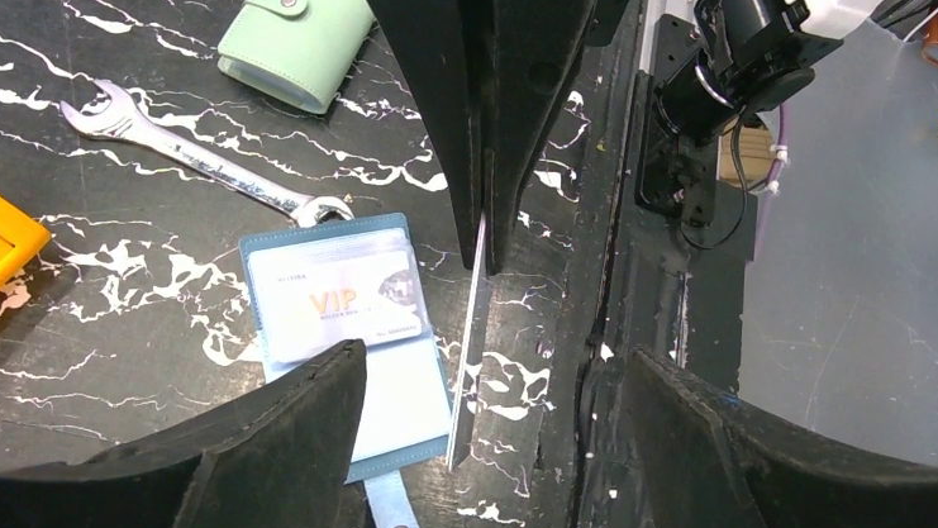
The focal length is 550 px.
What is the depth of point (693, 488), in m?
0.097
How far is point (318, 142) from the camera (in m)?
0.373
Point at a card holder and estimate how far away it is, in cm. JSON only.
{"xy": [296, 33], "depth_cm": 35.6}
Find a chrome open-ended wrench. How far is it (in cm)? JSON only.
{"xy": [118, 123], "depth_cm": 33.3}
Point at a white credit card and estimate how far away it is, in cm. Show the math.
Position in the image: (331, 300)
Endpoints: (259, 310), (415, 279)
Apparent size = sqrt((415 - 259)^2 + (310 - 279)^2) = 159 px
Physical size: about 9.3 cm
Depth = focal length * physical size / apparent size = 550 * 9.3 / 159 = 32.2 cm
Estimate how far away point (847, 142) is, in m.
0.539
